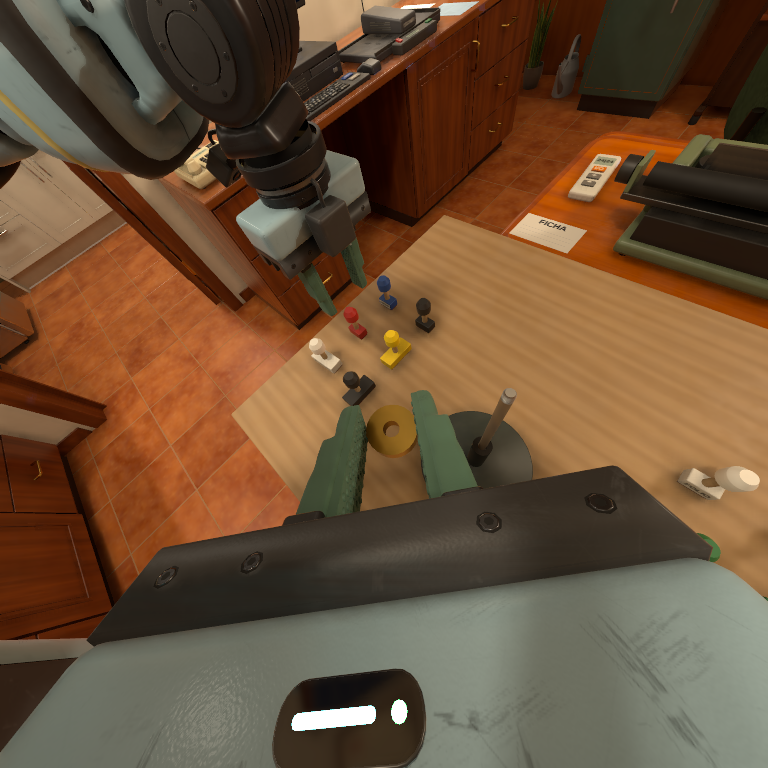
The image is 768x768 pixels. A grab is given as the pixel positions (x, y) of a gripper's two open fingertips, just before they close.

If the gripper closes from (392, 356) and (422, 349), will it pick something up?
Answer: No

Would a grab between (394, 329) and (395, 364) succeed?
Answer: Yes

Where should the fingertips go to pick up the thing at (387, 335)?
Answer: [[381, 350], [407, 342]]

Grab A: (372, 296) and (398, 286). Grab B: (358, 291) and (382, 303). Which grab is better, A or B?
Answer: A

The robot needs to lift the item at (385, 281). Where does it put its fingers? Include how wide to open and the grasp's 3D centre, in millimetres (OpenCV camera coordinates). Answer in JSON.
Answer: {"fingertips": [[374, 296], [397, 289]], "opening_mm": 43, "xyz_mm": [4, -161, 484]}

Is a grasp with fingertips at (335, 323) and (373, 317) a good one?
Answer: Yes

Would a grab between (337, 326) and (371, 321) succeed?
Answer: Yes

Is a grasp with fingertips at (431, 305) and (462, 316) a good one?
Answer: No

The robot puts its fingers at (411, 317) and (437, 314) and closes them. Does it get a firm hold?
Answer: Yes

